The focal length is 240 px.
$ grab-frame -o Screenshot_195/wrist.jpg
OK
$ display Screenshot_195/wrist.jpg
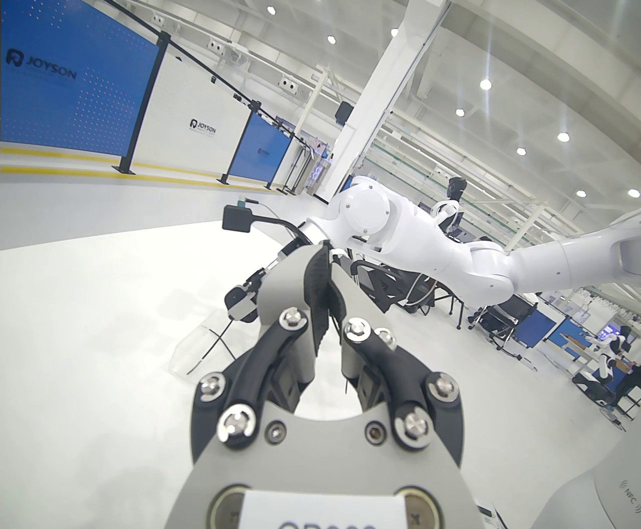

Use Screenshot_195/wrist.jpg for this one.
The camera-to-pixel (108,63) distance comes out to 5.0 ft.
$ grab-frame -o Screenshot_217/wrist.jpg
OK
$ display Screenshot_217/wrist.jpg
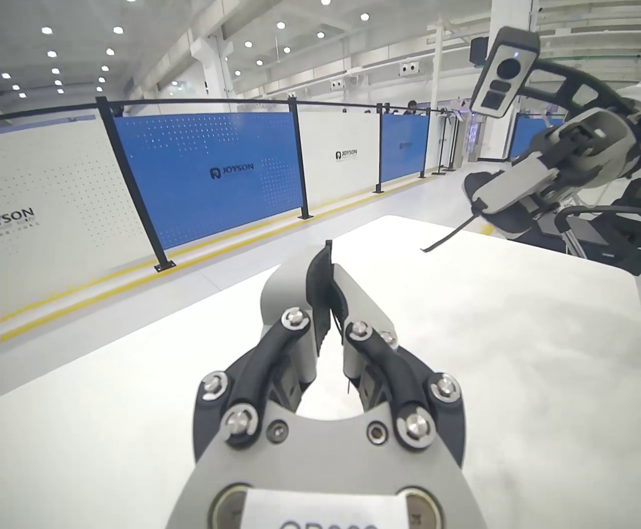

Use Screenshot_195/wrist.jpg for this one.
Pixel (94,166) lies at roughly 5.9 ft from the camera.
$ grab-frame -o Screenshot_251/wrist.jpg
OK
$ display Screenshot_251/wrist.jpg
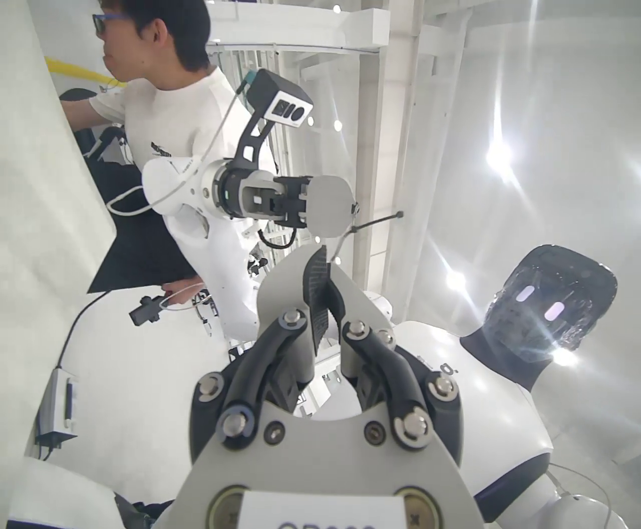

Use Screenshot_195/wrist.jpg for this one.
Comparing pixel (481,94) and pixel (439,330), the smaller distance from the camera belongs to pixel (439,330).
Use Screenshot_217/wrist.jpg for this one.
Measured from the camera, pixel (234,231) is 7.7 ft away.
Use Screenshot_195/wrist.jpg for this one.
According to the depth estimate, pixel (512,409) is 6.6 ft from the camera.
